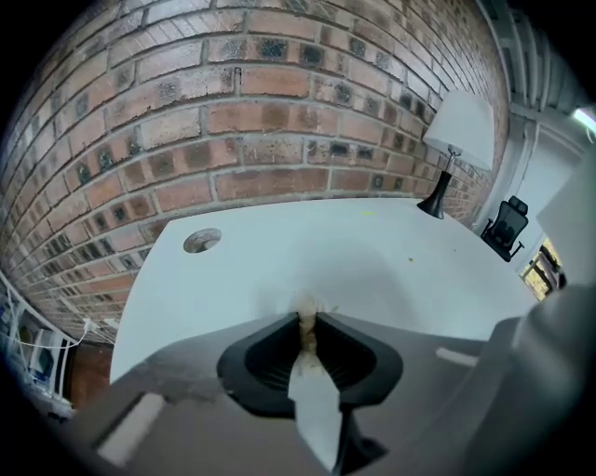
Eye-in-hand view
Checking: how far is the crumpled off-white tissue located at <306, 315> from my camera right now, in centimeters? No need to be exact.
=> 11cm
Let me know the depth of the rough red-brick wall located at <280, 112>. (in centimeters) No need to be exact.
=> 19cm
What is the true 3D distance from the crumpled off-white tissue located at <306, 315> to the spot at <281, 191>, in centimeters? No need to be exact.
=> 24cm
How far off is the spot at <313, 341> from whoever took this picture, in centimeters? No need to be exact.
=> 10cm
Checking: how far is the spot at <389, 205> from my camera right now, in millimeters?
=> 334mm
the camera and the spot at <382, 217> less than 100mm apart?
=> no
